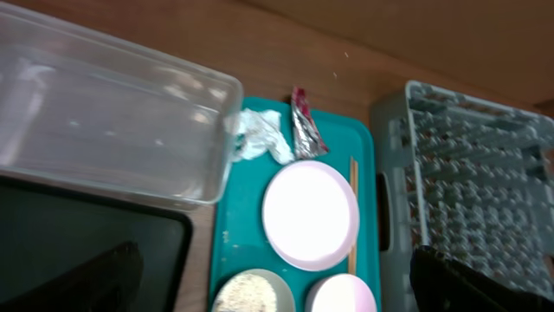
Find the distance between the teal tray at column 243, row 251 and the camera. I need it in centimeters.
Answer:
Roughly 44.8 cm.
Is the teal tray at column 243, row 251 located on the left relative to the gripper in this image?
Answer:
Yep.
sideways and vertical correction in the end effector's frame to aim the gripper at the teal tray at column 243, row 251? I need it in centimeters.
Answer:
Left 5.4 cm / down 26.0 cm.
